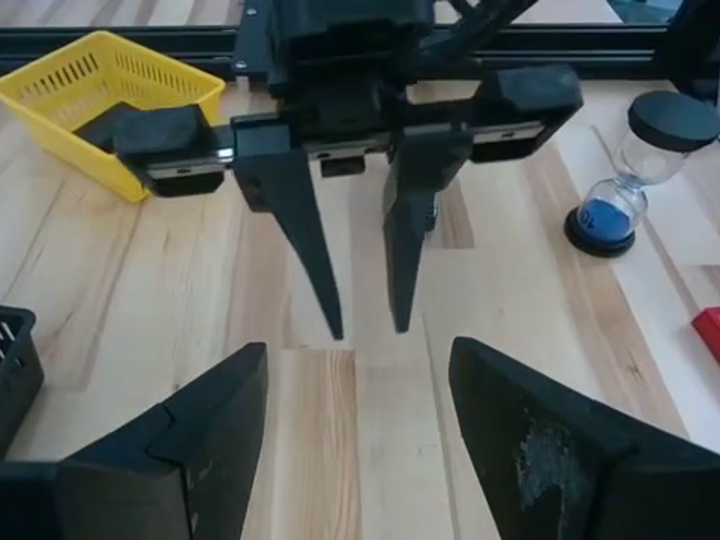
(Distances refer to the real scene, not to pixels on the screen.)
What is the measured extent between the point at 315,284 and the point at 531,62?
0.394 m

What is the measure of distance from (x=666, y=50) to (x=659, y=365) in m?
0.339

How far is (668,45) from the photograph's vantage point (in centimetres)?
47.8

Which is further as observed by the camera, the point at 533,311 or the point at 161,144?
the point at 533,311

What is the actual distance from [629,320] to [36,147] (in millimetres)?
471

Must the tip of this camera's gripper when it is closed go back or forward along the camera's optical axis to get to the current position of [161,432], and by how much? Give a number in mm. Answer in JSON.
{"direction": "back", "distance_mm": 48}

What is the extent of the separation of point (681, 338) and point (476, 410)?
0.279m

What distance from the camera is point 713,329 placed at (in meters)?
0.304

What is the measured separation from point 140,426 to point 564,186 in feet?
1.274

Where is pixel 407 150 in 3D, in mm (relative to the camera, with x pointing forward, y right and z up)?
(188, 18, 45)

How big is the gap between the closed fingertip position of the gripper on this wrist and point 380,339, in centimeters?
18.9

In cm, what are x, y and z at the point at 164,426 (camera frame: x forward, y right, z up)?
(6.4, -2.7, -2.1)

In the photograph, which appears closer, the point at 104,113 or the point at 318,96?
the point at 318,96

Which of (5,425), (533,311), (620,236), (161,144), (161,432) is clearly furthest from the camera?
(620,236)

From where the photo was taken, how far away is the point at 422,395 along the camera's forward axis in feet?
0.908

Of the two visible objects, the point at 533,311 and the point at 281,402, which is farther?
the point at 533,311

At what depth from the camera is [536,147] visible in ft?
0.754

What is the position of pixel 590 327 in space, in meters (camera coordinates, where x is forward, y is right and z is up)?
(0.312, 0.142, -0.036)

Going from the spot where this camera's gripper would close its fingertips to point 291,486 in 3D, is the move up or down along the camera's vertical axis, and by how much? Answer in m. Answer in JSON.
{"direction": "down", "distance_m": 0.089}

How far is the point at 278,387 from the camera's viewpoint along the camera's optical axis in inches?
10.78

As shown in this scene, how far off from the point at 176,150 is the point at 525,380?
0.148 metres

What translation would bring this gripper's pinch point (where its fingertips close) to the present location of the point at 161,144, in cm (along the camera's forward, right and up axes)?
(6.6, -7.5, 6.7)

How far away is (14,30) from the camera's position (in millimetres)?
478

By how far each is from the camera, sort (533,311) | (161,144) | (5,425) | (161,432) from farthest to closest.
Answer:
(533,311) → (5,425) → (161,144) → (161,432)

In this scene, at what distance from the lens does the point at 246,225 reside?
0.350 m

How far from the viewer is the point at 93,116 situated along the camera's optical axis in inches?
16.62

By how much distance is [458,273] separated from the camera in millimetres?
332
